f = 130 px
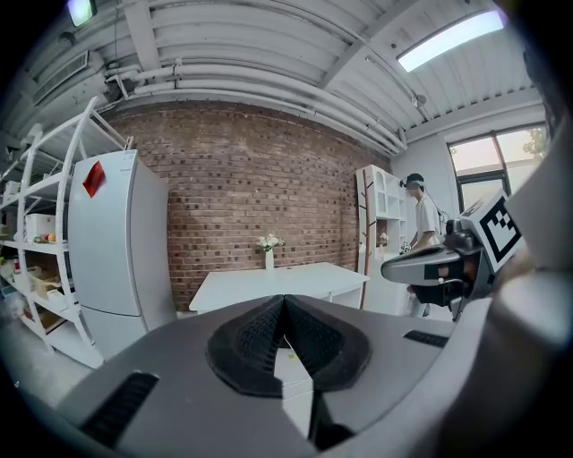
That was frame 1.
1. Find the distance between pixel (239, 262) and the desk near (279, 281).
about 0.459 m
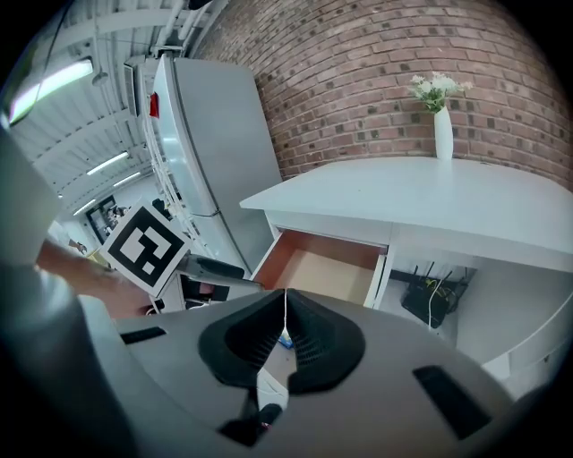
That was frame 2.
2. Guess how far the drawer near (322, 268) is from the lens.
about 0.383 m
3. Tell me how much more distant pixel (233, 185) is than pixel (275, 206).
about 0.408 m
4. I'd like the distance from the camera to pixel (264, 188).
about 0.821 m
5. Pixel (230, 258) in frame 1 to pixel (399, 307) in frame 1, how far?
about 1.927 m
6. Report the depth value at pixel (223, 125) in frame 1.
about 1.124 m
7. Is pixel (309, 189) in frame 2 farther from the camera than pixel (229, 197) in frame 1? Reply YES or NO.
NO
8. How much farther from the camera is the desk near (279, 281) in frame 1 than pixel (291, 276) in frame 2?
0.539 m
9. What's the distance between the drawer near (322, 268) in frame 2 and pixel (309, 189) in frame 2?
about 0.233 m
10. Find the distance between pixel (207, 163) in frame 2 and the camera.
about 0.539 m
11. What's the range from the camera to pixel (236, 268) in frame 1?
about 1.188 m
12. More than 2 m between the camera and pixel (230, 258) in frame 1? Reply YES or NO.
NO
